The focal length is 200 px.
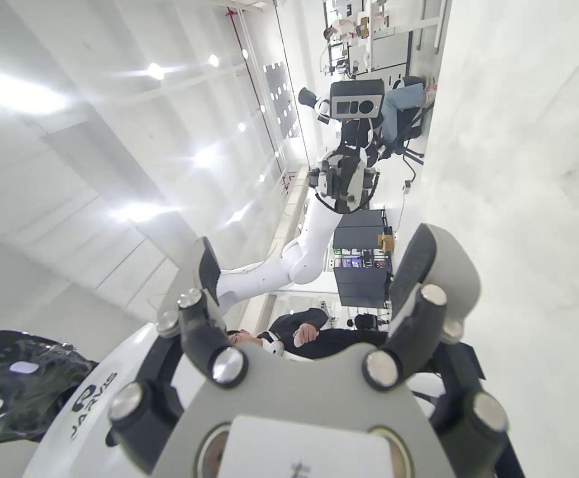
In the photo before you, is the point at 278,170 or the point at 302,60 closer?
the point at 302,60

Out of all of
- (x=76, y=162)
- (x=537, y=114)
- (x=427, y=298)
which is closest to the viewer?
(x=427, y=298)

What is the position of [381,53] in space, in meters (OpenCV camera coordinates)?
(0.903, -2.069, 2.451)

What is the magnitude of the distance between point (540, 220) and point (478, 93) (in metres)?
0.16

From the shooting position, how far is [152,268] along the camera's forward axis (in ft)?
13.62

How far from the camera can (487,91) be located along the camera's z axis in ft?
0.68

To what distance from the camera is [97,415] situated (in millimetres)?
284

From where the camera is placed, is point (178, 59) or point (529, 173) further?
point (178, 59)

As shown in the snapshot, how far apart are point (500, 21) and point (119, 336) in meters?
5.64

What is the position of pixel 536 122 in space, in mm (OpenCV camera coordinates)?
(173, -76, 151)

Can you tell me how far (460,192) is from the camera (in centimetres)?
26.6

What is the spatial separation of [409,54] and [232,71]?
450.4 centimetres

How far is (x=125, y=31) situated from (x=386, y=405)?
567.1 centimetres

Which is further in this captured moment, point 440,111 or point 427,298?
point 440,111

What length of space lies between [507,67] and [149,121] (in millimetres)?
5088

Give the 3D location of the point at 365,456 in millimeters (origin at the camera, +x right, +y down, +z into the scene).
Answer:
(12, 49, 42)

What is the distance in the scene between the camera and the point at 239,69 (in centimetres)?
534.4

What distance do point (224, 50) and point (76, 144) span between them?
389.5 centimetres

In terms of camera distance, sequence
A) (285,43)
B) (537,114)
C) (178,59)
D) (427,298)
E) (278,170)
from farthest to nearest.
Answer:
(278,170) → (285,43) → (178,59) → (537,114) → (427,298)

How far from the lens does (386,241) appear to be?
14.683 feet

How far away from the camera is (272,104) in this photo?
616.6 cm

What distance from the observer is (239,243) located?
5805mm

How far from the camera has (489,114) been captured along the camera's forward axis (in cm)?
20.6
